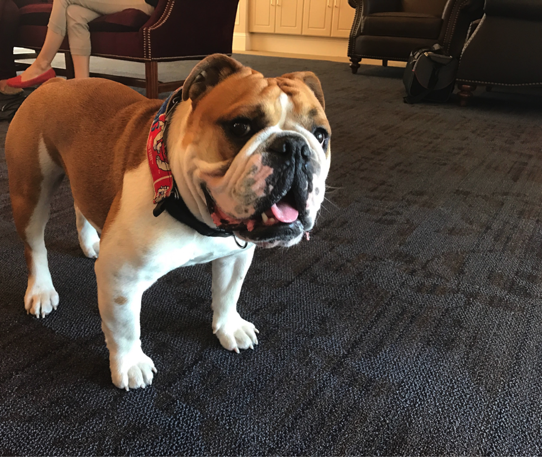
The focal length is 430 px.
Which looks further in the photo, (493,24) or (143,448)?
(493,24)

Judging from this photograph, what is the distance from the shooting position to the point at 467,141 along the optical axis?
2.91 m

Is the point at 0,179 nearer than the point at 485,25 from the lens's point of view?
Yes

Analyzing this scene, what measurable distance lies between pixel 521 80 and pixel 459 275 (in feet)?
9.58

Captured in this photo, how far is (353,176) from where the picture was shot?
7.37 ft

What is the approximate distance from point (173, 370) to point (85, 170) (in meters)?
0.52

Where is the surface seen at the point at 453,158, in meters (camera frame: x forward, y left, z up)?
(2.60, -1.09, 0.42)

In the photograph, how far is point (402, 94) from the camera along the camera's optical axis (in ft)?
13.9

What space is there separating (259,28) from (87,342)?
303 inches

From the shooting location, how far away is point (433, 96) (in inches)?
157

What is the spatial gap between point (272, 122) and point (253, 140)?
57 millimetres

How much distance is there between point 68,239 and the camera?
61.4 inches

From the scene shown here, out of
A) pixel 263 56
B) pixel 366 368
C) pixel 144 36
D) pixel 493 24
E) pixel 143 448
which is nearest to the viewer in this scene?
pixel 143 448

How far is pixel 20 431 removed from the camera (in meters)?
0.86

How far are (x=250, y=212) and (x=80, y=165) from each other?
519 millimetres

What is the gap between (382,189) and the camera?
212cm

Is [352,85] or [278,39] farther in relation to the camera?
[278,39]

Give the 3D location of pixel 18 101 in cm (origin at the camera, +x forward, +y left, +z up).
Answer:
(315, 183, 92)

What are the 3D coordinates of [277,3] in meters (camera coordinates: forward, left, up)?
(7.40, -0.11, 3.85)

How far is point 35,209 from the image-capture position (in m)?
1.14

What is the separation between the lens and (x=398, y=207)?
1942 millimetres

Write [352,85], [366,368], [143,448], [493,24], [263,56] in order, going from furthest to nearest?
[263,56] > [352,85] > [493,24] > [366,368] > [143,448]

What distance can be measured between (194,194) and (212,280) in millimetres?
492
